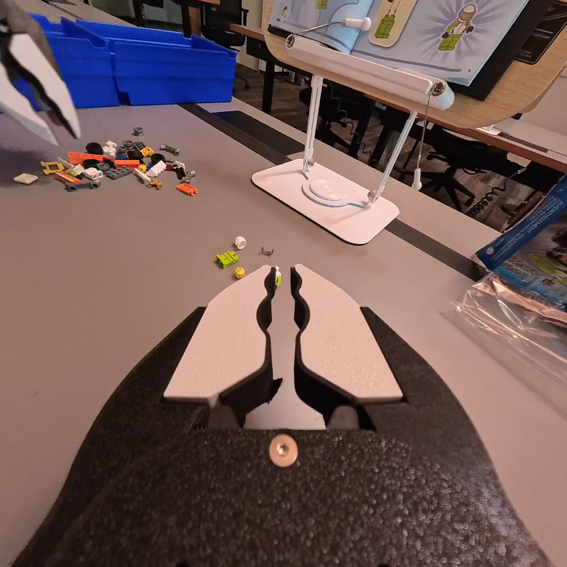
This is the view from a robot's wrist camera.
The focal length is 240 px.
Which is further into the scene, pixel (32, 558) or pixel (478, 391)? Pixel (478, 391) is deeper.
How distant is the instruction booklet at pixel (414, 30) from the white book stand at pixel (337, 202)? Straight line: 196 millimeters.
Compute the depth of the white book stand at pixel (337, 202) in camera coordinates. It's about 385 millimeters away.
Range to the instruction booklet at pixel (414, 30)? Roughly 238 millimeters.
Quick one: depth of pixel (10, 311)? That's 195 millimeters.
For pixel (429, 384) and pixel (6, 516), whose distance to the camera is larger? Probably pixel (6, 516).
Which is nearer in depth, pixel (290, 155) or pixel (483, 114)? pixel (483, 114)
